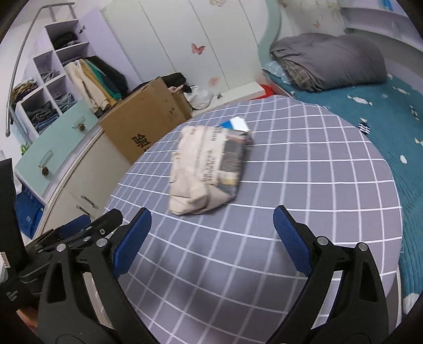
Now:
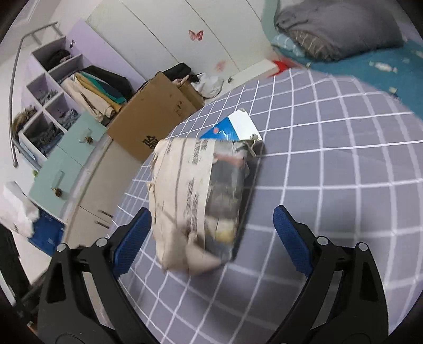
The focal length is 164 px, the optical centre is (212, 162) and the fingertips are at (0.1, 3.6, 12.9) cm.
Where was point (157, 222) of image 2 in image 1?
[178, 180]
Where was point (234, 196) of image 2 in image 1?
[236, 160]
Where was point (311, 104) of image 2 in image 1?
[286, 119]
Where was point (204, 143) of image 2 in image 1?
[220, 130]
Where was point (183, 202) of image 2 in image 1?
[202, 162]
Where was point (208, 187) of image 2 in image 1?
[221, 154]
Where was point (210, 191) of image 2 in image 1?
[222, 156]
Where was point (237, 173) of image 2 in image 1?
[240, 147]
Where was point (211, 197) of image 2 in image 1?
[222, 160]
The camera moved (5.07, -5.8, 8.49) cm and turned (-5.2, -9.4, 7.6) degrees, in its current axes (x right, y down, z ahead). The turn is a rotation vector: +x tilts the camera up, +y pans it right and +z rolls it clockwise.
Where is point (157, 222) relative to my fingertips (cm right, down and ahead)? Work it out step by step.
Same point in image 1: (178, 180)
Lens distortion: too large to triangulate
Depth ~ 14.9 cm
Right of the camera ~ -5.4 cm
Down from the camera ~ 5.9 cm
Offset = (right, down, depth) - fingertips = (-5.4, 5.9, 14.9) - (0.1, 3.6, 12.9) = (-5.5, 2.3, 2.0) cm
Between the fingers? no
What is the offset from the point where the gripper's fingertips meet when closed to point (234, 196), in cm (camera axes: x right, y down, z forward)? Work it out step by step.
Same point in image 1: (236, 160)
Lens distortion: small
Without the rotation = (236, 160) rotated by (5.2, 9.4, -7.6) degrees = (263, 140)
Shift in y = 140 - 196 = -56 px
Pixels from centre = 140 - 162 = -22 px
Depth = (focal length * move down - pixels from centre * move ahead) / shift = (164 * (-5.8) - (-22) * 8.49) / (-56) = (-951.2 - (-186.78)) / (-56) = -764.42 / (-56) = 13.7 cm
Right of the camera = (x - centre x) * depth / focal length = (234 - 212) * 13.7 / 164 = 1.8 cm
Down from the camera = (y - centre y) * depth / focal length = (196 - 162) * 13.7 / 164 = 2.8 cm
Offset = (right, down, depth) - fingertips = (1.8, 2.8, 13.7) - (0.1, 3.6, 12.9) = (1.7, -0.8, 0.8) cm
Between the fingers? maybe
